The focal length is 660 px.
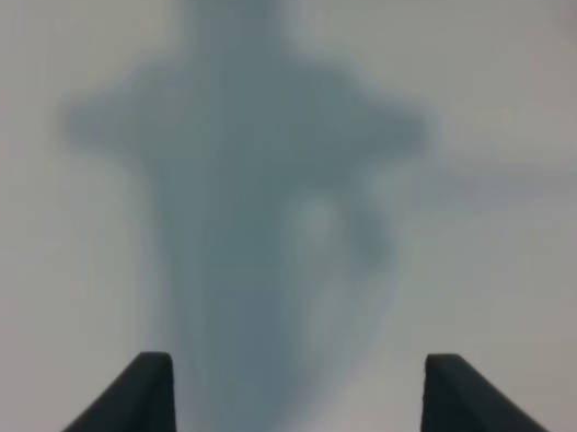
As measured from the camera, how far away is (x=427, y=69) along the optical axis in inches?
13.85

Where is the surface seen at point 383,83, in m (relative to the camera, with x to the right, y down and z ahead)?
(0.050, -0.070, 0.352)

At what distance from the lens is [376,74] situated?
13.88 inches

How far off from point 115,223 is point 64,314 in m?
0.056

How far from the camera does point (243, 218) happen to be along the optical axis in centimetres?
35.4

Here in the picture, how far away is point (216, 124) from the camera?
1.167 ft

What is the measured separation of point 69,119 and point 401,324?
0.682 ft

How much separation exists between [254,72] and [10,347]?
196 millimetres

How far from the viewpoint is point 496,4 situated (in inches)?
13.78

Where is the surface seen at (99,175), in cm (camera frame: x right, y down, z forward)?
(-10.2, -2.2, 35.8)

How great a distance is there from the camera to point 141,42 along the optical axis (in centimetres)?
35.8

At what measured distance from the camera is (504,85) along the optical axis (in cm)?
35.0

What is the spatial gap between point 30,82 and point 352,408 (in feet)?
0.801

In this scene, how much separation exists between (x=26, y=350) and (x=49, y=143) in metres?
0.111

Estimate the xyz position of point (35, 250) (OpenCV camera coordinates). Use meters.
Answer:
(-0.136, 0.019, 0.359)

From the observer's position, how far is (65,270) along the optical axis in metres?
0.358

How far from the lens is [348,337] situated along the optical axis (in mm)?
350

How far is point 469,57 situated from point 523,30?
31 mm
